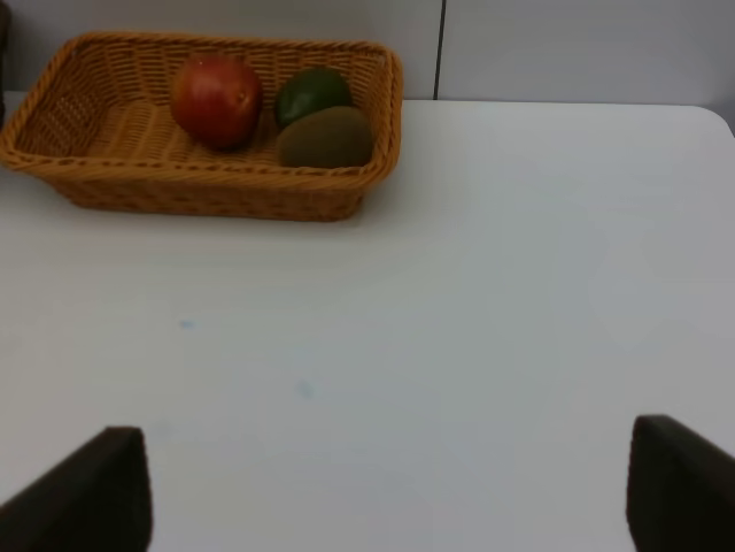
distance from camera to the spot at (x=709, y=498):
10 centimeters
the spot at (x=389, y=25) depth beyond the spot at (x=450, y=498):
24 centimeters
the spot at (x=574, y=209) camera range:
57 centimeters
the spot at (x=450, y=498)–the spot at (x=23, y=139) distance:
40 centimeters
the spot at (x=709, y=498) → the spot at (x=389, y=25) length:
60 centimeters
the spot at (x=647, y=260) z distance from camera:
53 centimeters
real distance the spot at (x=165, y=54) to the spot at (x=574, y=209):
38 centimeters
